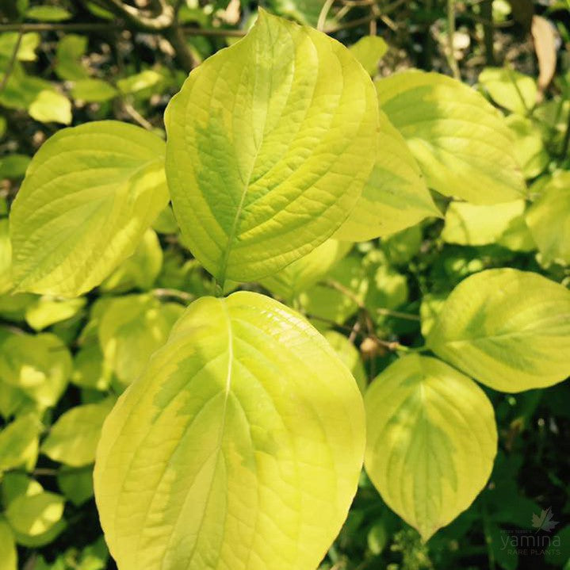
Does the large oval leaf located at (270, 147) stretch wider than 180 mm? Answer yes or no.
=> no
Tell me the distance from the viewpoint to the large oval leaf located at (270, 147). Use mm.
=> 289 mm
